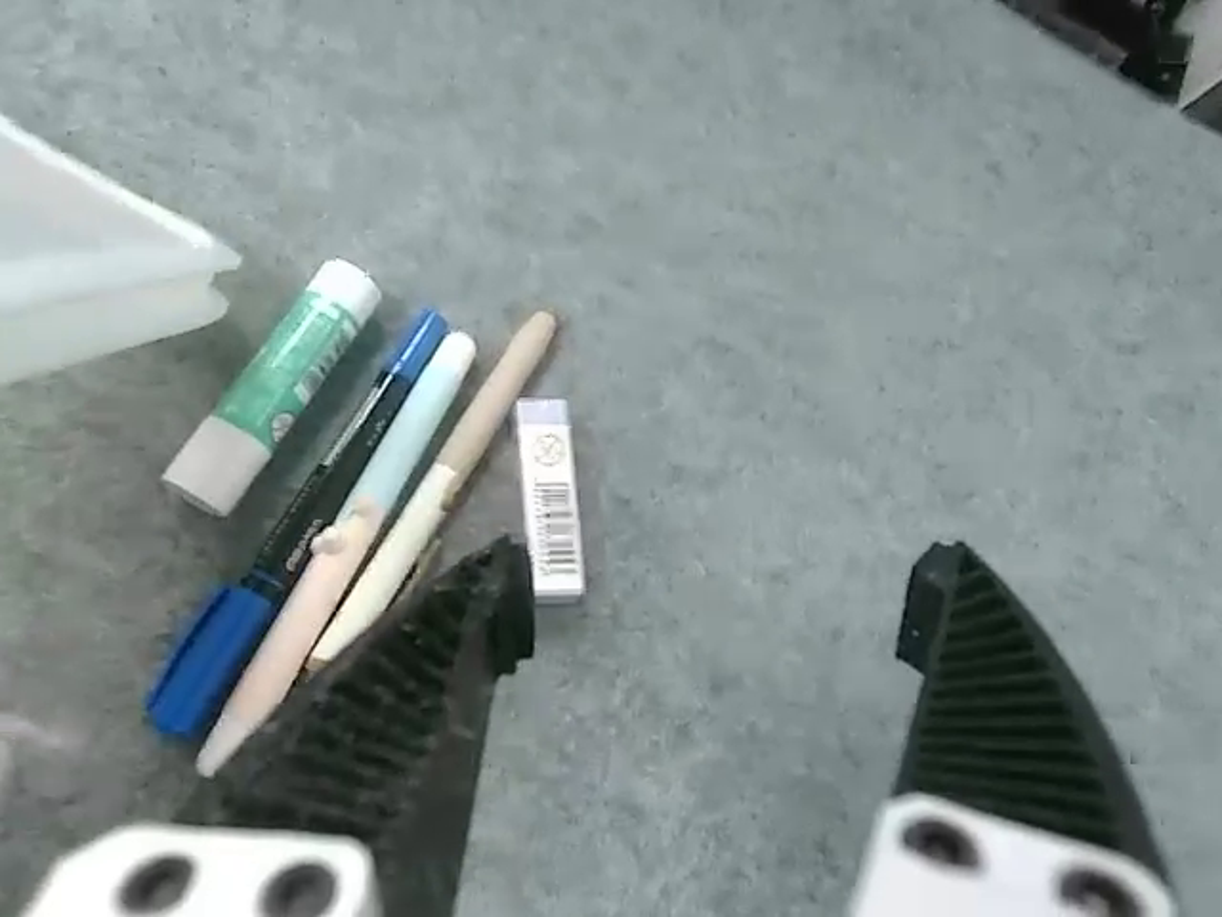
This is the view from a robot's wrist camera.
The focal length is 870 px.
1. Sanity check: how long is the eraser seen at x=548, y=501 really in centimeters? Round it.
That's around 6 centimetres.
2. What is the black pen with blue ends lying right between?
It is lying between the green and white tube and the pale blue and pink pen.
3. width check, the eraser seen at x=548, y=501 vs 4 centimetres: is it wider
No
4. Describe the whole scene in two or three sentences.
A few stationery items lie on a mottled grey surface, including three pens, a green and white tube that looks like a glue stick, and a small white block with a barcode. Part of a pale plastic container shows at the left edge. Two black ribbed gripper fingers with white mounts reach in from the bottom.
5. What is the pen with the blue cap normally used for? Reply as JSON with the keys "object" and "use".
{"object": "pen with the blue cap", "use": "writing or drawing"}
